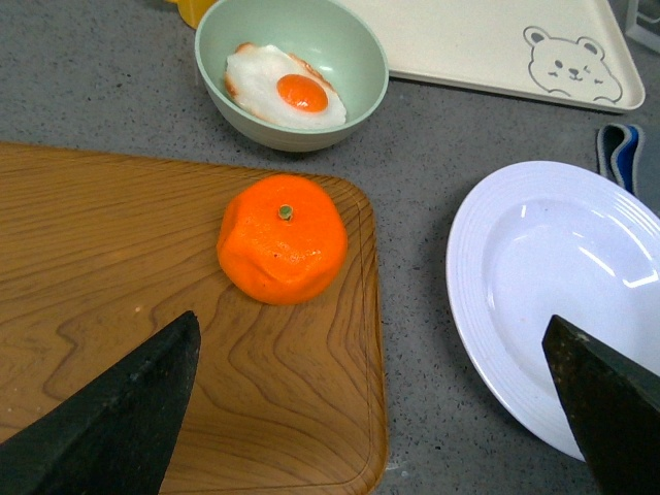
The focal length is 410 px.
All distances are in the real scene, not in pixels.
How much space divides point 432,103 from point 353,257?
0.18 meters

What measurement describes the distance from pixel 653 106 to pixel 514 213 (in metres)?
0.29

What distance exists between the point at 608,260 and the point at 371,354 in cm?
21.7

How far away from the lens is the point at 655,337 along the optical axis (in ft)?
1.00

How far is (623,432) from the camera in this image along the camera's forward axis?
76mm

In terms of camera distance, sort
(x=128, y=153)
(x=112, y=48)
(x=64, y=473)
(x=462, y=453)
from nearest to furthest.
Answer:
(x=64, y=473), (x=462, y=453), (x=128, y=153), (x=112, y=48)

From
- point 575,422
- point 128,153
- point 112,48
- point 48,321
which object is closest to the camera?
point 575,422

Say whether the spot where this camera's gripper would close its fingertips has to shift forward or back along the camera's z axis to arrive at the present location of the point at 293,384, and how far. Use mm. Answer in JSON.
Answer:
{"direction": "forward", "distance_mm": 137}

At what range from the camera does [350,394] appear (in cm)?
24.3

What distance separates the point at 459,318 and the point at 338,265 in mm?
85

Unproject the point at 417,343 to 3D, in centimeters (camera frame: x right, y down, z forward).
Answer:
(5.9, 6.1, 27.7)

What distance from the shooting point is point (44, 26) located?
313 millimetres

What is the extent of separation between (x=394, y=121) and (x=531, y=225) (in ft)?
0.46

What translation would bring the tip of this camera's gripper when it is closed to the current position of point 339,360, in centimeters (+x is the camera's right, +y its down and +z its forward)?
(-0.4, 4.6, 14.8)

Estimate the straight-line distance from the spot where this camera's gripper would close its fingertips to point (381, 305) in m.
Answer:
0.18

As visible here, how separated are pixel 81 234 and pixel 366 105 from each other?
0.671 feet

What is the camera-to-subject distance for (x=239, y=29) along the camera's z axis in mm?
304

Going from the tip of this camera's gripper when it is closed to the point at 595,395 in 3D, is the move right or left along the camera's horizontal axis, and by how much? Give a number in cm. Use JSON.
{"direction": "right", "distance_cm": 4.4}

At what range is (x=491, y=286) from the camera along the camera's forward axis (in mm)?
292

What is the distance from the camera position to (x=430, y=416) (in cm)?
25.8

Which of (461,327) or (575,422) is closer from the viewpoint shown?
(575,422)

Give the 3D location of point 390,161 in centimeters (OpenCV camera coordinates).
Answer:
(4.9, -7.5, 33.4)

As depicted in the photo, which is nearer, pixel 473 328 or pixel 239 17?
pixel 473 328

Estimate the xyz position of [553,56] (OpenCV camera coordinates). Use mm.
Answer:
(239, -211, 435)

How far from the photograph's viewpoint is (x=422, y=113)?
36.3 cm

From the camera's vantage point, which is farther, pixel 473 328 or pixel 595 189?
pixel 595 189

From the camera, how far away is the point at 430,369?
0.27m
